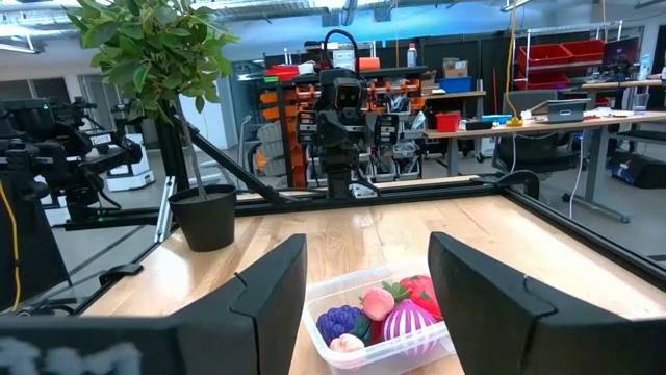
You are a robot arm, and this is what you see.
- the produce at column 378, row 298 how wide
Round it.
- ~0.03 m
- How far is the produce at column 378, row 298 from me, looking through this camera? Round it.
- ~0.32 m
